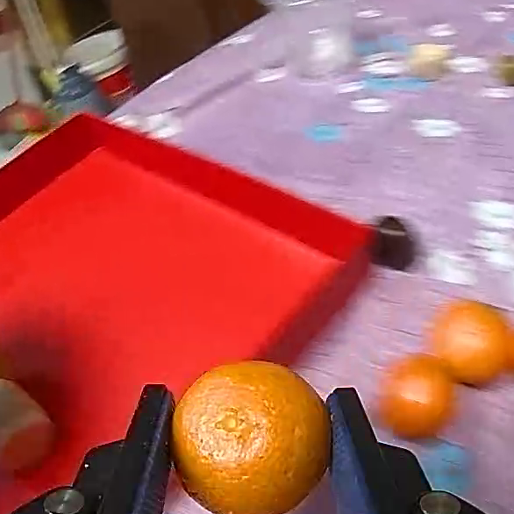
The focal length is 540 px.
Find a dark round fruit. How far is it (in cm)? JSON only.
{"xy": [391, 251], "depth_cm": 25.4}
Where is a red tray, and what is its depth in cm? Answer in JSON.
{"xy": [143, 262], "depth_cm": 29.2}
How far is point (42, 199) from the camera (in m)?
0.351
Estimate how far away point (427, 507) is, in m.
0.074
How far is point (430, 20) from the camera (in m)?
0.461
